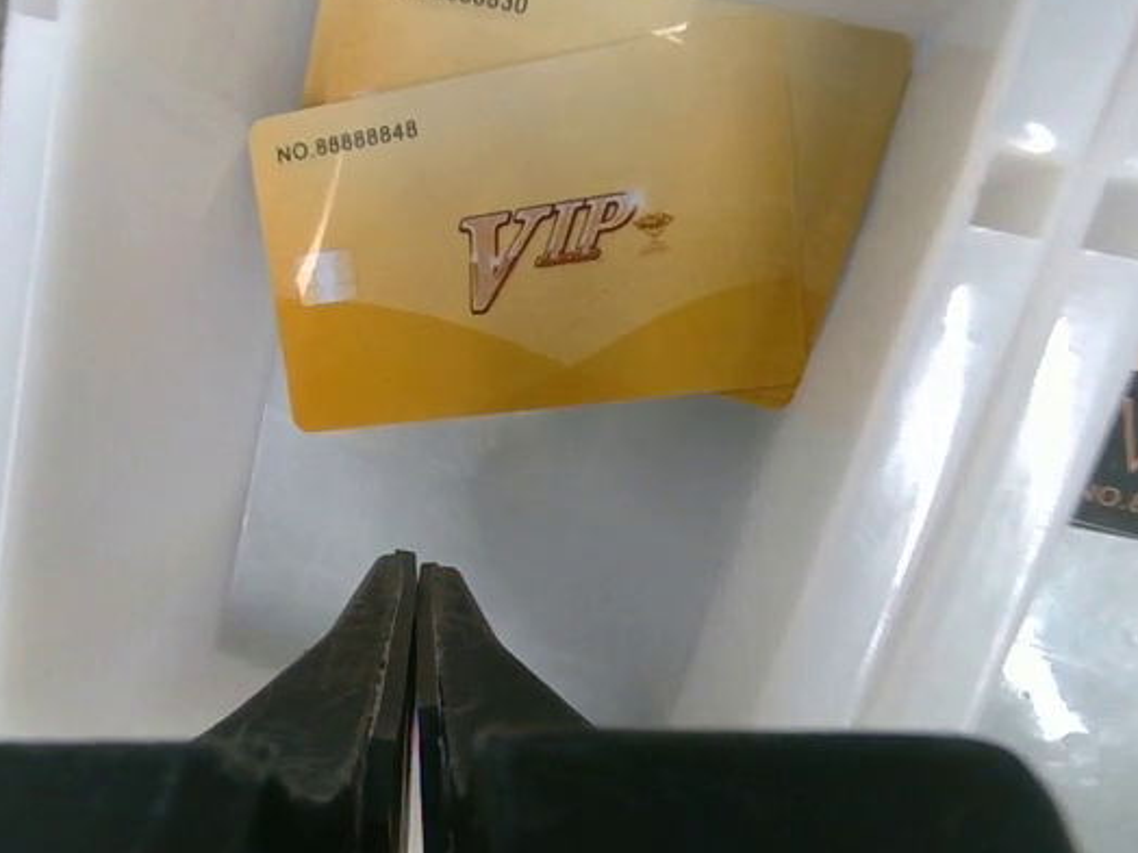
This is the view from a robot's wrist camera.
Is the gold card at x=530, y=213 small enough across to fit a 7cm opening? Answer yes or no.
Yes
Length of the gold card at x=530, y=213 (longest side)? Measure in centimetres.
Roughly 8.4cm.
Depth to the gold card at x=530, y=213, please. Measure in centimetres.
Roughly 15.0cm.
